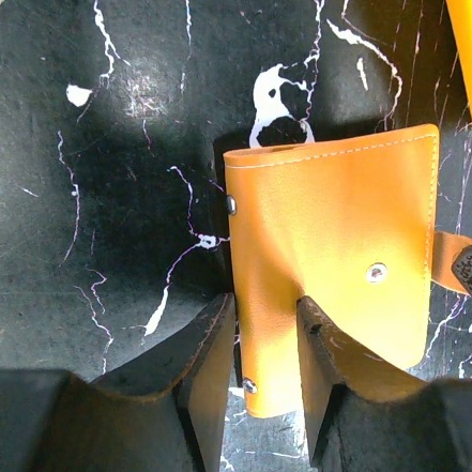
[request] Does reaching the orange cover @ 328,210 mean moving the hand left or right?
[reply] right
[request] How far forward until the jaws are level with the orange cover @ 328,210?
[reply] 1.8 centimeters
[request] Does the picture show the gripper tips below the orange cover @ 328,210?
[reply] yes
